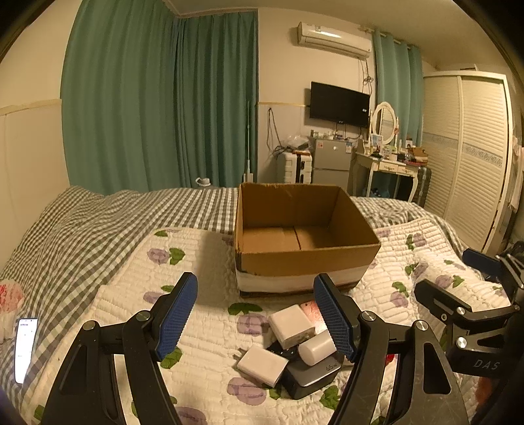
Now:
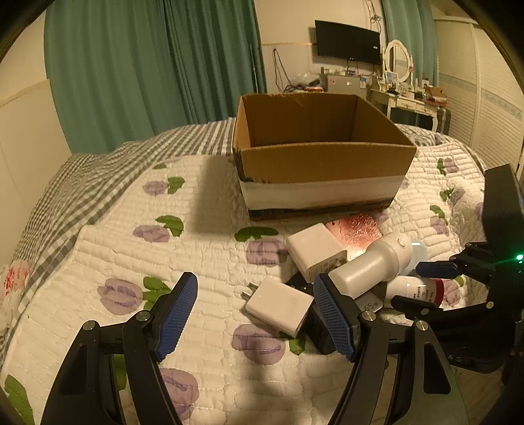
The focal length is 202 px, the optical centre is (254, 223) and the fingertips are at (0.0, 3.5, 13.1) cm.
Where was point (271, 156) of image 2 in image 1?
[263, 258]
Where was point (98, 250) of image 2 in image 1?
[116, 311]
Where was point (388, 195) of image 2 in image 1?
[354, 279]
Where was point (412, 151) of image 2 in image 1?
[376, 249]
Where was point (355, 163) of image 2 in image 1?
[327, 263]
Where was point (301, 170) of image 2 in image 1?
[284, 269]
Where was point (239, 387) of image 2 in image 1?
[235, 420]
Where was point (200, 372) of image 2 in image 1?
[206, 410]
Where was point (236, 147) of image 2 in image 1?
[238, 248]
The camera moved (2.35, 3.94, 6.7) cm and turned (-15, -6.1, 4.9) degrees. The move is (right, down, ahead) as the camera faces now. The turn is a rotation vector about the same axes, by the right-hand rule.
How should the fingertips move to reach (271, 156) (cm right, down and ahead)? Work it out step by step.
In image 1: (263, 258)
Lens distortion: too large to triangulate
Depth by eye ≈ 18.2 cm
Right of the camera ≈ 1.6 cm
Down from the camera ≈ -6.3 cm
Offset = (right, down, depth) − fingertips = (1.6, -6.3, 18.2) − (0.0, 3.5, 13.1) = (1.6, -9.8, 5.1) cm
Is that point where the fingertips would close? no
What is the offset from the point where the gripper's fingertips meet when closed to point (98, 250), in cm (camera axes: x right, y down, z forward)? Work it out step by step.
In image 1: (116, 311)
Lens distortion: too large to triangulate
Depth by eye ≈ 16.6 cm
Right of the camera ≈ -16.7 cm
Down from the camera ≈ 2.9 cm
Offset = (right, down, depth) − fingertips = (-16.7, 2.9, 16.6) − (0.0, 3.5, 13.1) = (-16.7, -0.6, 3.5) cm
Is that point where the fingertips would close? no
